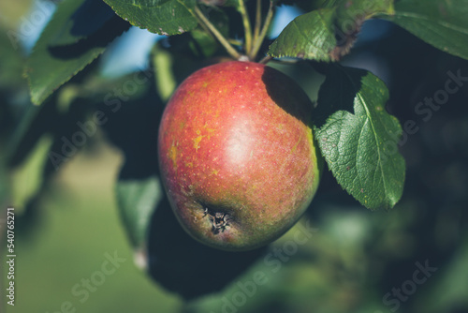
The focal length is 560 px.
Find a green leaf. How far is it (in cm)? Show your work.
Pixel: (359, 136)
Endpoints: (339, 67), (382, 207)
Size in pixels = √((382 − 339)² + (207 − 67)²) = 146 px
Real size ≈ 6.0 cm
Distance from the camera = focal length × real size / size in pixels = 560 × 6.0 / 146 = 23.0 cm
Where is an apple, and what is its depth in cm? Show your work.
Pixel: (239, 155)
Endpoints: (237, 61), (239, 248)
Size in pixels = √((239 − 237)² + (248 − 61)²) = 187 px
Real size ≈ 7.7 cm
Distance from the camera = focal length × real size / size in pixels = 560 × 7.7 / 187 = 23.1 cm
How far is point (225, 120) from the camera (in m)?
0.23
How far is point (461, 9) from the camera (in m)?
0.24
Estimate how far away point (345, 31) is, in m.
0.20
